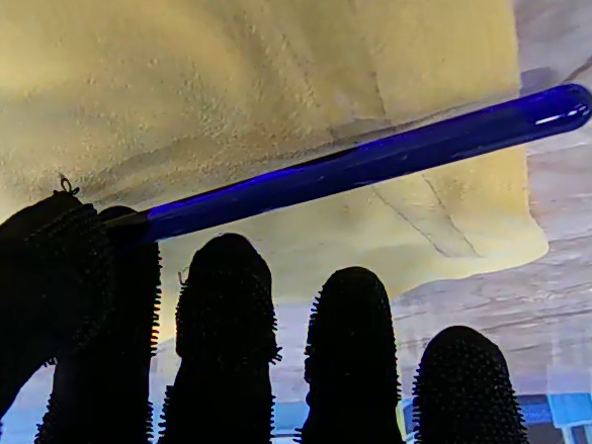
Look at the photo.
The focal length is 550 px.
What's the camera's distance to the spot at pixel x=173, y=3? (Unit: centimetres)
About 7.1 centimetres from the camera.

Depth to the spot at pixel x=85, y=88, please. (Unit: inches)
3.3 inches.

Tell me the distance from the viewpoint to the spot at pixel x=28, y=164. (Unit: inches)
Roughly 4.0 inches from the viewpoint.

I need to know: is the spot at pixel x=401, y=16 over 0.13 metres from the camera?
no

